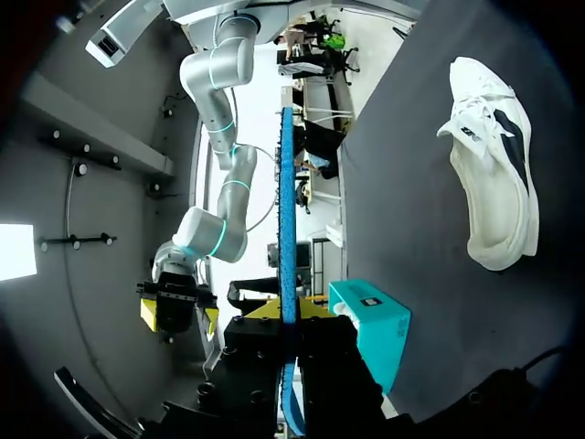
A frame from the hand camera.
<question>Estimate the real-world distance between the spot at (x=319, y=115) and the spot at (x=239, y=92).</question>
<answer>As the crow flies, the spot at (x=319, y=115) to the spot at (x=239, y=92) is 6.0 feet.</answer>
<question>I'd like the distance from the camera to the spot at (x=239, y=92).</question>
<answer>In this image, the depth of the spot at (x=239, y=92) is roughly 10.8 feet.</answer>
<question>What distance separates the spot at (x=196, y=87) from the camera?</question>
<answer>The camera is separated from the spot at (x=196, y=87) by 1.1 feet.</answer>
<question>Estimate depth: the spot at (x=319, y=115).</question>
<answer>The spot at (x=319, y=115) has a depth from the camera of 9.9 feet.</answer>
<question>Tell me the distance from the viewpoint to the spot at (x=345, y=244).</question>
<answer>The camera is separated from the spot at (x=345, y=244) by 3.1 feet.</answer>
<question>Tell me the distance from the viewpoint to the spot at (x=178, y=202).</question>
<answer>The camera is separated from the spot at (x=178, y=202) by 9.6 feet.</answer>
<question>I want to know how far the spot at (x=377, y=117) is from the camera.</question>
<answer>The depth of the spot at (x=377, y=117) is 1.7 feet.</answer>
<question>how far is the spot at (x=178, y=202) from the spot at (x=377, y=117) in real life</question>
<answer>The direct distance between the spot at (x=377, y=117) and the spot at (x=178, y=202) works out to 10.8 feet.</answer>
